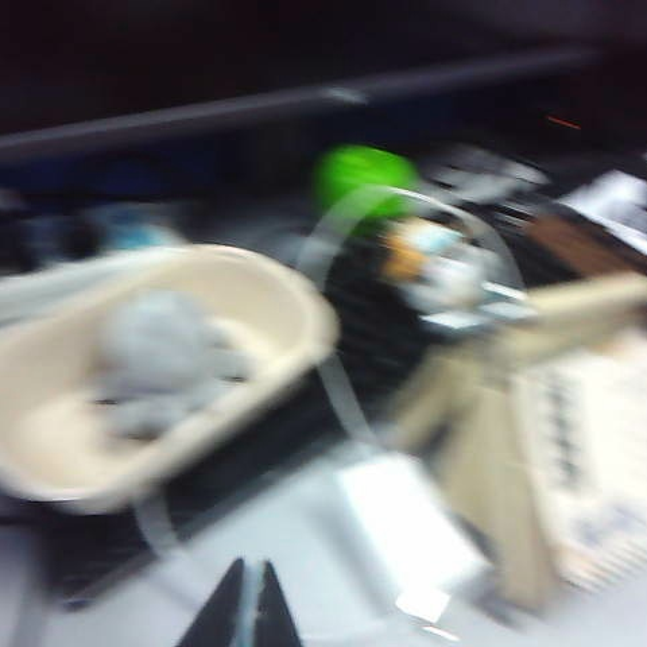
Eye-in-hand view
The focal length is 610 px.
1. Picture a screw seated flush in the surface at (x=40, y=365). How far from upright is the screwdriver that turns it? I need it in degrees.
approx. 74°
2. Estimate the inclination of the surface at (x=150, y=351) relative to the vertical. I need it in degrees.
approx. 40°
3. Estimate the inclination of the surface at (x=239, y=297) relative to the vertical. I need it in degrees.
approx. 19°
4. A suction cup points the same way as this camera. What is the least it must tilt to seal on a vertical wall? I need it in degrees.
approx. 40°
